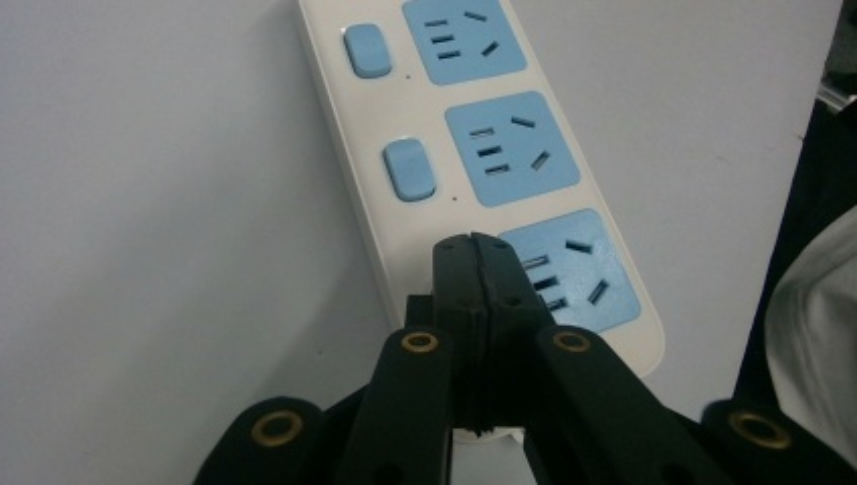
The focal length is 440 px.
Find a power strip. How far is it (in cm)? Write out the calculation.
Position in the image: (459, 152)
Edge pixels: (364, 237), (575, 139)
Size in pixels = √((575 - 364)² + (237 - 139)²) = 233 px
Real size ≈ 7.3 cm
Distance = focal length · real size / size in pixels = 440 · 7.3 / 233 = 13.8 cm
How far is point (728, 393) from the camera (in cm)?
15.2
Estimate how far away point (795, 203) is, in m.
0.287
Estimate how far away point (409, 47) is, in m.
0.140
